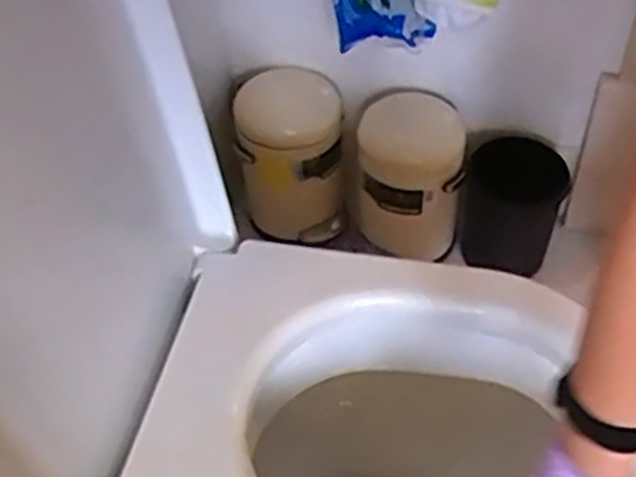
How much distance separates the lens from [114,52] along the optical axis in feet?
2.063

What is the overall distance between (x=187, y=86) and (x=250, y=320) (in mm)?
212

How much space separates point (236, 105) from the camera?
127.0 cm

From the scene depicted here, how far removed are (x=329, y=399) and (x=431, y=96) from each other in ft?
1.976

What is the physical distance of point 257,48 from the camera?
1294 millimetres

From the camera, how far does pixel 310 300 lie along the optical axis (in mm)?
742

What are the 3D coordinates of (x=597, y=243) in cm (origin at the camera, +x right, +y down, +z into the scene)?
(47.0, 0.8, 129.8)

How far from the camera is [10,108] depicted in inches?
21.92

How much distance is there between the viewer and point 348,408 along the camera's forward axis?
86.5cm

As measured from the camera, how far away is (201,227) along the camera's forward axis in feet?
2.608

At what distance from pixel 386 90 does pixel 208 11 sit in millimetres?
308

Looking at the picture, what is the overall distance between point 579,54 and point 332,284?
77.7 cm

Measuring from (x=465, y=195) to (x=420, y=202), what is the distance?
0.337 ft

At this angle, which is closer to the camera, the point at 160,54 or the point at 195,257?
the point at 160,54

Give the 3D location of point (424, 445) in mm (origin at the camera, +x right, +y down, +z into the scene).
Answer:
(119, 232, 884)

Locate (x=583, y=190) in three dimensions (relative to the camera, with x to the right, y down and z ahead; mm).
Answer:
(438, -80, 1278)

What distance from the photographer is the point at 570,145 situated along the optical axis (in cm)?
132.5

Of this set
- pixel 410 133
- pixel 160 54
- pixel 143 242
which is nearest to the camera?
pixel 160 54

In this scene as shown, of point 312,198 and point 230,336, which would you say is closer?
point 230,336

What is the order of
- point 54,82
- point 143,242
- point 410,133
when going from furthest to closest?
point 410,133, point 143,242, point 54,82

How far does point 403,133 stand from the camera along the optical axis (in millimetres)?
1237

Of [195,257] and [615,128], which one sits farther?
[615,128]

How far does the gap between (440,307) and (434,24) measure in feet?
1.730
